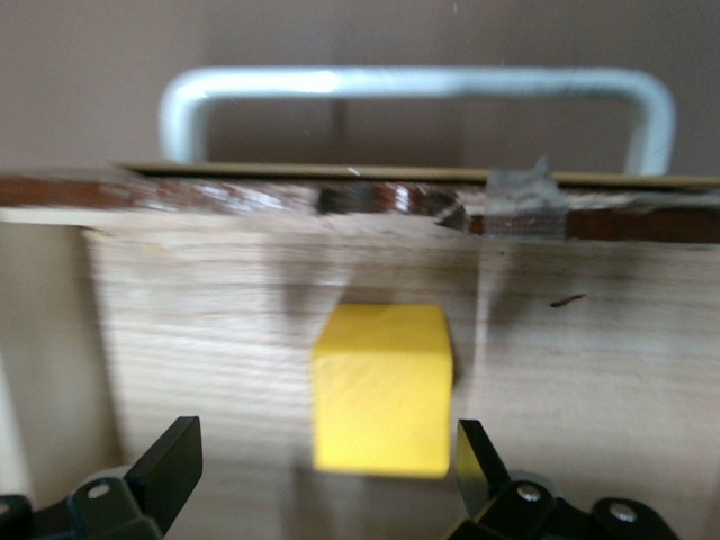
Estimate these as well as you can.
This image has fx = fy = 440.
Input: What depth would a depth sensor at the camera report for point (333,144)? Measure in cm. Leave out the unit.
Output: 29.1
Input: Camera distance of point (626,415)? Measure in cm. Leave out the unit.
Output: 19.9
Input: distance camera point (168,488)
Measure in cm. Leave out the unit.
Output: 12.3
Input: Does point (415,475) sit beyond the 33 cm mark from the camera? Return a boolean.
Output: false
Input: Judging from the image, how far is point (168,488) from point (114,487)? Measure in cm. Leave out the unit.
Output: 2.0
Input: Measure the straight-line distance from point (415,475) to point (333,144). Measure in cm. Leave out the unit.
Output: 20.7
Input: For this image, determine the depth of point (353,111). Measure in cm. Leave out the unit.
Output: 28.3
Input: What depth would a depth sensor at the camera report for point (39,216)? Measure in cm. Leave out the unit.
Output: 13.4
